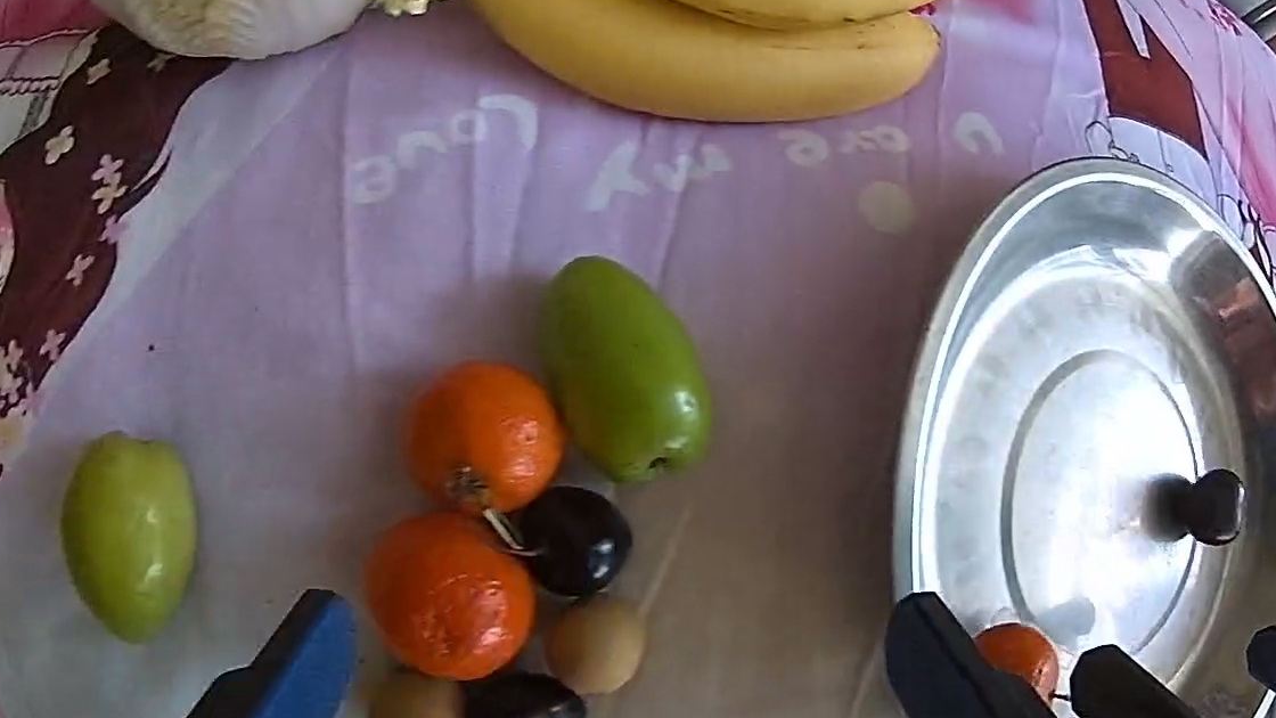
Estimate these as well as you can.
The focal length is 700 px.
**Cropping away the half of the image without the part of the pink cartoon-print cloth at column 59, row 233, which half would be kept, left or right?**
left

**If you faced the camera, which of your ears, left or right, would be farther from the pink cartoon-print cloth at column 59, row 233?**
left

